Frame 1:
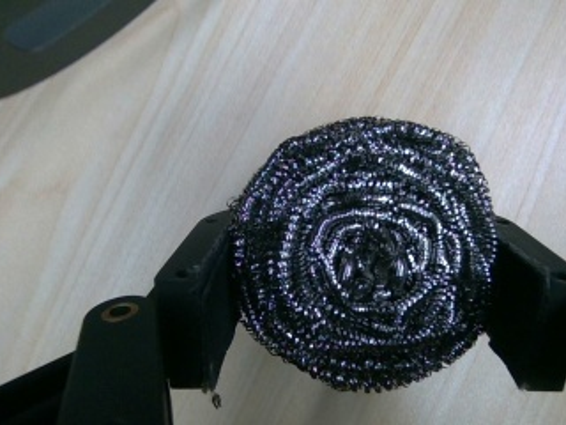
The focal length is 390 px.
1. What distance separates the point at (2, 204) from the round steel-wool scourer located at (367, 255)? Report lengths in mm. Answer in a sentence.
My estimate is 145 millimetres.
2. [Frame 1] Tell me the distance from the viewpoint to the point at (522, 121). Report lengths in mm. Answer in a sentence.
Its depth is about 138 millimetres.
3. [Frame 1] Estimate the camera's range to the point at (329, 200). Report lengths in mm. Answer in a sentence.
The depth is 65 millimetres.
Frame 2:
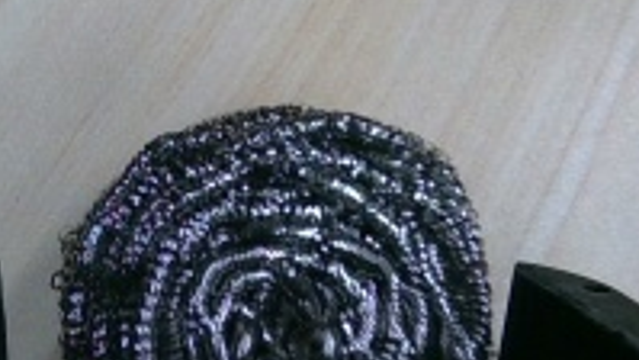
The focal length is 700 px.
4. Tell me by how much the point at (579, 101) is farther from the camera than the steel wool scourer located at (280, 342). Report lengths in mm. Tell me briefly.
60 millimetres.
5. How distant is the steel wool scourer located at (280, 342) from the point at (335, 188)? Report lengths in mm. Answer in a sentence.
That's roughly 21 millimetres.
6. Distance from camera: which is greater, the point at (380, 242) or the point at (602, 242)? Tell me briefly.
The point at (602, 242), I'd say.
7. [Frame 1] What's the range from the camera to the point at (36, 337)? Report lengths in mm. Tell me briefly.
Approximately 144 millimetres.
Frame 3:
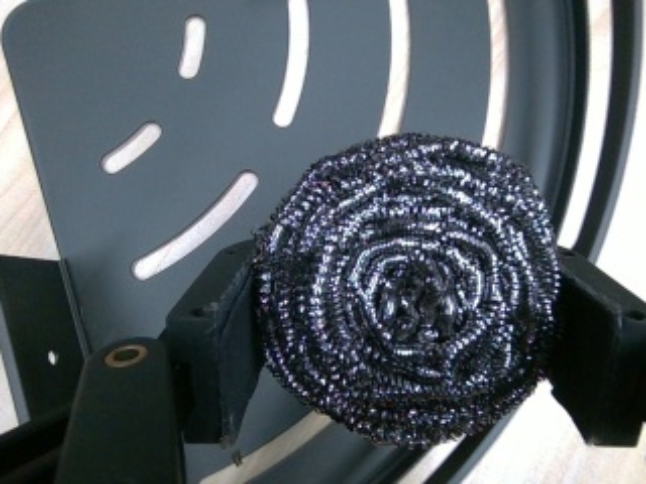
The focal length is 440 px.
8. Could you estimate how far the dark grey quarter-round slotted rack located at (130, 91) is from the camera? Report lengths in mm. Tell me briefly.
172 millimetres or so.
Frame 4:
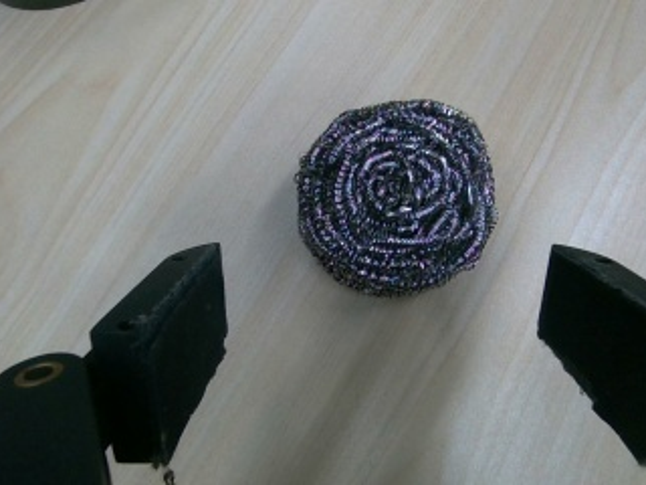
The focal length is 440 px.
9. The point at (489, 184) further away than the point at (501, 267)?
No
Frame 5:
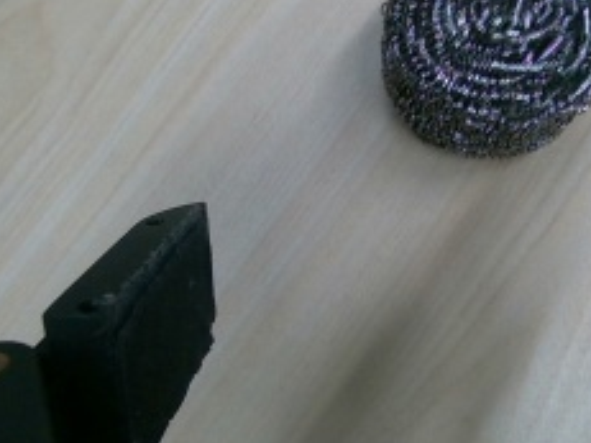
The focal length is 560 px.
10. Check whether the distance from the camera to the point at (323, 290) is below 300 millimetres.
Yes
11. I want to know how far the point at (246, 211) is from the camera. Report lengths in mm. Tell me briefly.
About 165 millimetres.
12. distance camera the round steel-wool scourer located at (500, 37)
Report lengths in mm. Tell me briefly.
122 millimetres, roughly.
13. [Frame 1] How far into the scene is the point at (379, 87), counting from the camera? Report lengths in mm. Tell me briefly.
Close to 144 millimetres.
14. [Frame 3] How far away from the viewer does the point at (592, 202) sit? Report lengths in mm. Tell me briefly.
Maybe 134 millimetres.
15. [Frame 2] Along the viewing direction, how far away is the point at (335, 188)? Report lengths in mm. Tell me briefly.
90 millimetres, roughly.
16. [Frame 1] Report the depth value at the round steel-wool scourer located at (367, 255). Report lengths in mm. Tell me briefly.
64 millimetres, roughly.
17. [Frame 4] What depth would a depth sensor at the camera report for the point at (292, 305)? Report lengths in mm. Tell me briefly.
About 151 millimetres from the camera.
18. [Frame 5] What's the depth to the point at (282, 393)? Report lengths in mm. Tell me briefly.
Close to 154 millimetres.
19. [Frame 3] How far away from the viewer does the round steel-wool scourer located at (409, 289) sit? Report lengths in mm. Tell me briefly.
Roughly 63 millimetres.
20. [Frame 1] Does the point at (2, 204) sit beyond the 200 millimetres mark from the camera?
No
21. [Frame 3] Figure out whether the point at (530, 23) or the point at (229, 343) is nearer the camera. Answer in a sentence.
The point at (229, 343) sits closer.
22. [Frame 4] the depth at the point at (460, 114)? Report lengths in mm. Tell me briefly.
Around 124 millimetres.
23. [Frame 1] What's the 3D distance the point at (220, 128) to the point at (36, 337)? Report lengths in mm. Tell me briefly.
About 99 millimetres, straight-line.
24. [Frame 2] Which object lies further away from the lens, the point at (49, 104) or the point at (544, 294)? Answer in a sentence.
That would be the point at (49, 104).
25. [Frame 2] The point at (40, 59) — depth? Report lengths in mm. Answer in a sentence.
It's about 124 millimetres away.
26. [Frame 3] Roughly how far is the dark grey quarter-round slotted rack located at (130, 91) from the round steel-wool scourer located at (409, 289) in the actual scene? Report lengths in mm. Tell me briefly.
Close to 153 millimetres.
